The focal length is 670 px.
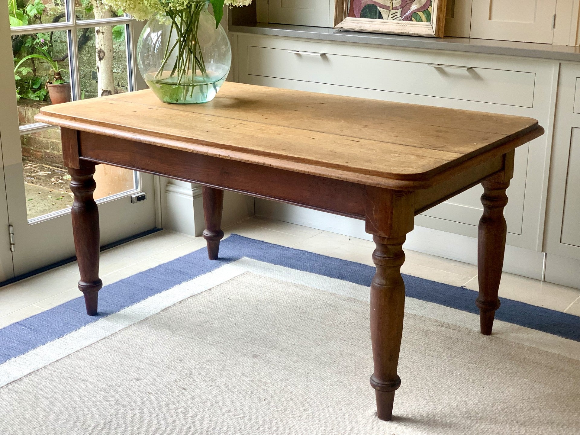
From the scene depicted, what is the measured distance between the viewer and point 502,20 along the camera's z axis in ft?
9.73

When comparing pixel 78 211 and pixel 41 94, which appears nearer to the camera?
pixel 78 211

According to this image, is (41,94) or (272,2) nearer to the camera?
(41,94)

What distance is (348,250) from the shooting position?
10.7 ft

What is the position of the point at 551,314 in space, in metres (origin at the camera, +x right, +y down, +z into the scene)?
(1.02, 0.38, 2.60)

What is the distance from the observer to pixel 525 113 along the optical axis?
2729 mm

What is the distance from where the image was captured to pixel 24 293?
2.76m

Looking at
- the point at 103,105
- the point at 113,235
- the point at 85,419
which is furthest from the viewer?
the point at 113,235

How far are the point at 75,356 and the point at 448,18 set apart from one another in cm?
219

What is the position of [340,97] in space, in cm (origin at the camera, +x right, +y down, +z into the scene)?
(19, -45, 248)

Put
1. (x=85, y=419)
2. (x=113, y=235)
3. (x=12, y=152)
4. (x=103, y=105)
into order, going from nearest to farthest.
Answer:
(x=85, y=419), (x=103, y=105), (x=12, y=152), (x=113, y=235)

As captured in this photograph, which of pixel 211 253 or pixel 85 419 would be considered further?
pixel 211 253

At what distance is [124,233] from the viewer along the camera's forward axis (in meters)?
3.35

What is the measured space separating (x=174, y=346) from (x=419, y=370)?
0.84 meters

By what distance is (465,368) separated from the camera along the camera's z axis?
2.19m

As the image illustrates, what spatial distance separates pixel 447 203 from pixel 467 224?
0.41 ft

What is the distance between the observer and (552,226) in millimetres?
2787

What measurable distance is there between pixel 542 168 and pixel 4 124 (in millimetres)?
2214

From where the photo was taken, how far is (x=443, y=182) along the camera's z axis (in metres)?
1.81

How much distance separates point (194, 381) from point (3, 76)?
149 cm

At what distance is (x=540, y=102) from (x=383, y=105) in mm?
748

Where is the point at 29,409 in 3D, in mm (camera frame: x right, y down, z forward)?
(-774, 570, 1985)

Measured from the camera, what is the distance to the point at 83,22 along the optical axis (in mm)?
2961
